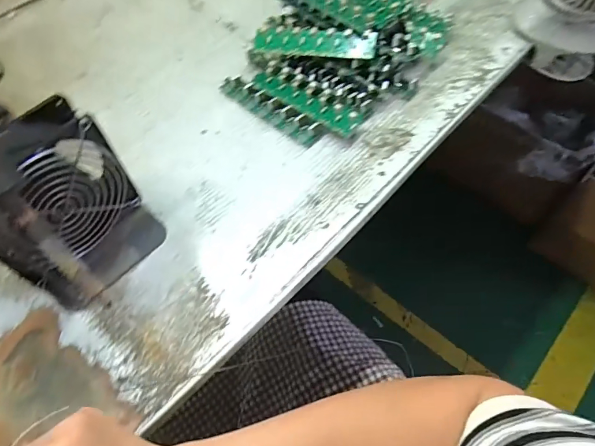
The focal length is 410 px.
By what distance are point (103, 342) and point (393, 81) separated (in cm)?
40.4

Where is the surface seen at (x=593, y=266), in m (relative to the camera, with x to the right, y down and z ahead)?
(0.753, 0.109, 1.044)

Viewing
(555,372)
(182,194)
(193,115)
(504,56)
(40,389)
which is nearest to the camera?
(40,389)

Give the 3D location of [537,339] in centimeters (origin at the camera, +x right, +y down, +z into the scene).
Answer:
(63.0, 30.7, 107.7)

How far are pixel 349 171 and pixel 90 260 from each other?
26.1 centimetres

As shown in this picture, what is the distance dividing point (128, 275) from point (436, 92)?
0.390 metres

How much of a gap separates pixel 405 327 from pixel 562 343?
359mm

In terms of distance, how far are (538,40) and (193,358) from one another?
0.563 metres

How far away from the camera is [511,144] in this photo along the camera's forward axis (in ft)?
3.352

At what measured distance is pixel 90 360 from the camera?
1.087 ft

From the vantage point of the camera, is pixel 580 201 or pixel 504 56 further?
pixel 580 201

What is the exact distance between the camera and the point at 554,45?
0.527 metres

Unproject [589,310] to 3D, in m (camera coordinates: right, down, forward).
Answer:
(0.727, 0.218, 1.022)

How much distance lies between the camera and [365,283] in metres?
1.113

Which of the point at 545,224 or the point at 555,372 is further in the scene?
the point at 545,224

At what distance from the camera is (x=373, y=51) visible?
1.475 ft

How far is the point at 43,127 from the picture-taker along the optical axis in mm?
309

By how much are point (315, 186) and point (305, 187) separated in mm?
11

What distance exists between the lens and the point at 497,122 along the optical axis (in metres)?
1.013

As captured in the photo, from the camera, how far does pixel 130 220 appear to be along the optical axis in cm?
39.8

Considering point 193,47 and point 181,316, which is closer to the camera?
point 181,316

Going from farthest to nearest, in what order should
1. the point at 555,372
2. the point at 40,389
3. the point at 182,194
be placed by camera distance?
the point at 555,372, the point at 182,194, the point at 40,389

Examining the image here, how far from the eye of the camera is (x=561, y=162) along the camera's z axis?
0.955m
